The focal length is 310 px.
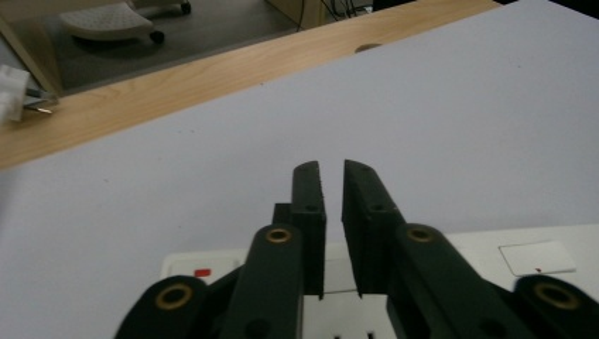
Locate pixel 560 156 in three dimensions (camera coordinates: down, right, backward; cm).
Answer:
(-1.0, 18.1, -21.1)

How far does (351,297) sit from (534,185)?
153 mm

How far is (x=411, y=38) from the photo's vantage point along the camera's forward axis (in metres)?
0.311

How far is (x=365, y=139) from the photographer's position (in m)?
0.217

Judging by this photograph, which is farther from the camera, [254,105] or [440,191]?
[254,105]

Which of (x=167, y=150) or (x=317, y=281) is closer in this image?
(x=317, y=281)

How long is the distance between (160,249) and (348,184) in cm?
11.5

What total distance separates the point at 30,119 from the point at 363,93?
27.4 cm

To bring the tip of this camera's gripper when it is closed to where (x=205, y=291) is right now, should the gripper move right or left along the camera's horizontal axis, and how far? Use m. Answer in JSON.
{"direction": "left", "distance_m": 0.028}

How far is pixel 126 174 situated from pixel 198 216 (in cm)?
5.9

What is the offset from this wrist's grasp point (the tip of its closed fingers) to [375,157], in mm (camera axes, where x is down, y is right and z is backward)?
(-16, 41, -92)

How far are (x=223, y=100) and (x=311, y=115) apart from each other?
69mm

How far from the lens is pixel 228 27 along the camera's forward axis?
1603mm

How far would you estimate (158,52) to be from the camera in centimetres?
143.6

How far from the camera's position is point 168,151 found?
0.667ft

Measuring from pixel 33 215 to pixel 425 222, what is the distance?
0.222m

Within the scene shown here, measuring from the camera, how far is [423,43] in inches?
12.04

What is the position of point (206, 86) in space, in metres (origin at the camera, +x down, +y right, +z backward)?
(-0.077, -0.087, -0.285)

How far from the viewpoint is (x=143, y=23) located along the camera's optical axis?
140.6cm

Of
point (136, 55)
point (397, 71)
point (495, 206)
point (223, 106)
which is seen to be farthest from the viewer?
point (136, 55)

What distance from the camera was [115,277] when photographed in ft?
0.491

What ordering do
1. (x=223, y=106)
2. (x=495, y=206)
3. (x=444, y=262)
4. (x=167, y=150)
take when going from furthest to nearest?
1. (x=223, y=106)
2. (x=167, y=150)
3. (x=495, y=206)
4. (x=444, y=262)

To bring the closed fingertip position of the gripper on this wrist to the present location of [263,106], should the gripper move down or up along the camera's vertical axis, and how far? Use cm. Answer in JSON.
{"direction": "up", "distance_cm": 5.6}

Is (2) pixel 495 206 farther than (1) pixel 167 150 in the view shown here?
No

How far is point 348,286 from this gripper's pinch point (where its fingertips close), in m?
0.043

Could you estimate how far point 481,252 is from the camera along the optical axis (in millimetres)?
137

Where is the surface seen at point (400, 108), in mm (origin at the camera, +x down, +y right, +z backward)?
(-48, 79, -240)
